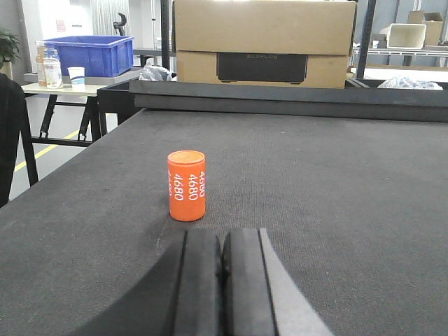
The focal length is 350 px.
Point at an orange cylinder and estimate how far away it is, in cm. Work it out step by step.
Location: (187, 185)
Edges: (186, 150), (186, 221)
Size in the image = 221 − 150 = 71 px
Physical size ≈ 8.9 cm
Depth = focal length × physical size / size in the image = 350 × 8.9 / 71 = 43.9 cm
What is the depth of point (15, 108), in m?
0.787
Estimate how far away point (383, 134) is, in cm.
81.1
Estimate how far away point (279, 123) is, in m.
0.876
